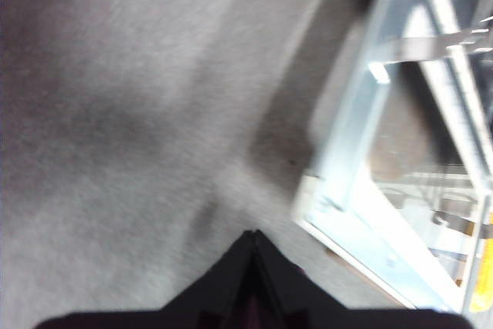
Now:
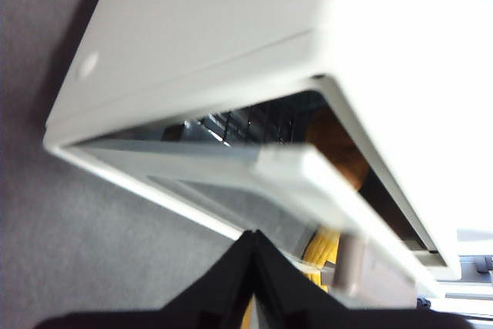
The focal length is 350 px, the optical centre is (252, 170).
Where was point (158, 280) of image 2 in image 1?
[386, 153]
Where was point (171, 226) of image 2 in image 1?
[405, 104]
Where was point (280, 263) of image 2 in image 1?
on the gripper
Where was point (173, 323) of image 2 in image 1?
on the gripper
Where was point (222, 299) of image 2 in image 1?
on the gripper
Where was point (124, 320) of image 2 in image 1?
on the gripper
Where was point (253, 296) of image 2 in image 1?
on the gripper
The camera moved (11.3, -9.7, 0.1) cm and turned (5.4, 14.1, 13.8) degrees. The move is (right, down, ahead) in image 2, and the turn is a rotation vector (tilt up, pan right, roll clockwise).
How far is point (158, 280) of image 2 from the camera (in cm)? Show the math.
Match in image 1: (386, 153)
Lens distortion: small
Corrected for the turn = (386, 153) rotated by (-5.4, -14.1, -13.8) degrees = (291, 166)
Parallax in x = 291 - 158 = 133 px
Pixels from centre = 291 - 252 = 39 px
Depth = (focal length * move right - pixels from centre * move ahead) / parallax = (350 * 11.3 - 39 * 0.1) / 133 = (3955 - 3.9) / 133 = 3951.1 / 133 = 29.7 cm
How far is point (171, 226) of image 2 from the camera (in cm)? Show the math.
Match in image 1: (405, 104)
Lens distortion: small
Corrected for the turn = (405, 104) rotated by (-5.4, -14.1, -13.8) degrees = (296, 119)
Parallax in x = 296 - 171 = 125 px
Pixels from centre = 296 - 252 = 44 px
Depth = (focal length * move right - pixels from centre * move ahead) / parallax = (350 * 11.3 - 44 * 0.1) / 125 = (3955 - 4.4) / 125 = 3950.6 / 125 = 31.6 cm
